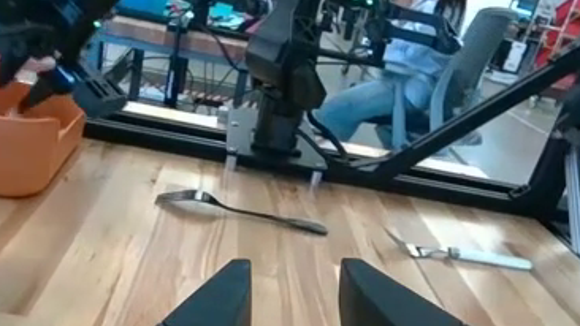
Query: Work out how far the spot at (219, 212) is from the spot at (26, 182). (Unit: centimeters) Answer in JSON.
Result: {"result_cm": 17.9}
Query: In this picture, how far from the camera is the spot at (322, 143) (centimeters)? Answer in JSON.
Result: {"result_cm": 72.1}
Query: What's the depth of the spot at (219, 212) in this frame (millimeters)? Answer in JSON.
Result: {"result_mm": 506}
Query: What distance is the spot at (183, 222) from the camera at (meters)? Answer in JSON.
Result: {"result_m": 0.471}
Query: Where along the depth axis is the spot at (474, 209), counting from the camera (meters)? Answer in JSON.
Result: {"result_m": 0.684}
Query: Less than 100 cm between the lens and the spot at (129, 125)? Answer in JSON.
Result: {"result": true}
